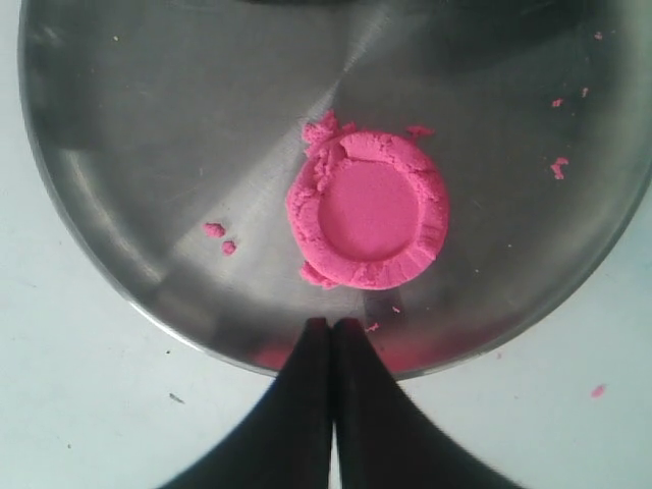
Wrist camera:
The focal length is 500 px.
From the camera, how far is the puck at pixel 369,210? 19.5 cm.
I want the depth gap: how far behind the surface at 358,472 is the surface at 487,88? 14.8 cm.
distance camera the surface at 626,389 22.1 cm.
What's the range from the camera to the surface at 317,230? 19.3 cm.
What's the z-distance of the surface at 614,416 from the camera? 22.3 cm.
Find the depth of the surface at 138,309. 22.1 cm.
